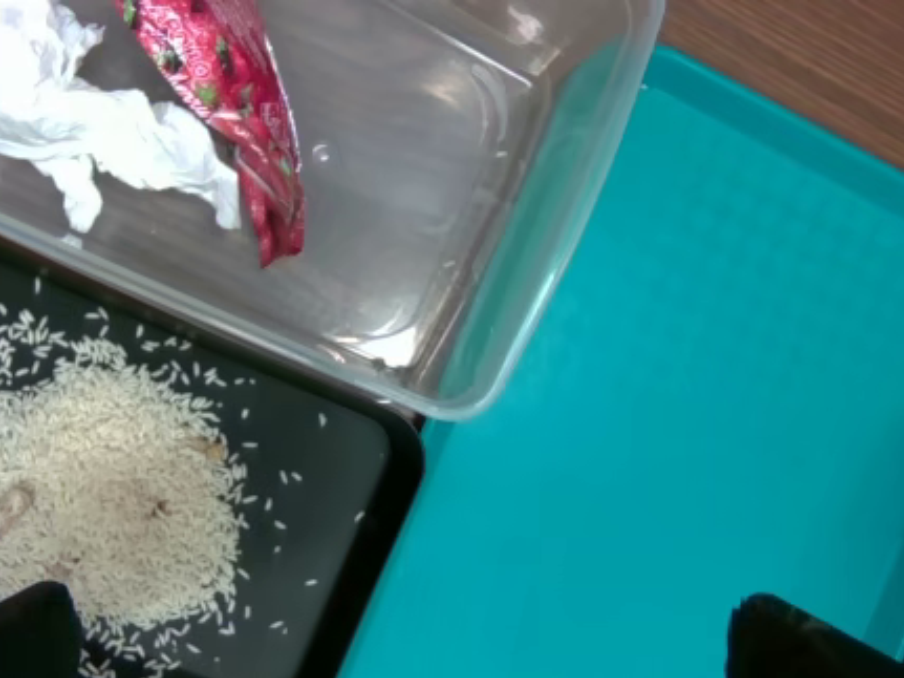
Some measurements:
### Should the end effector go left or right so it's aligned with the white tissue? Use a full sentence.
To bring the tool in line with the white tissue, nudge it left.

### Quick one: in the hand's frame, is the white tissue up or down from the tool line, and how far? Use a full sentence.
In the wrist camera image, the vertical offset of the white tissue from the gripper's pointing line is 45 mm up.

### Is the gripper going to be short of the red wrapper even after moving 340 mm in the direction it points? Return a boolean.
false

### what's the forward distance to the white tissue from the fingertips along the gripper's pointing direction
Use a full sentence.
The along-axis distance from the fingertips to the white tissue works out to 216 mm.

### If the end effector should aim straight at the red wrapper, what in-plane move is needed? Use a full sentence.
The sideways and vertical offset from the gripper's axis to the red wrapper is 86 mm to the left and 77 mm up.

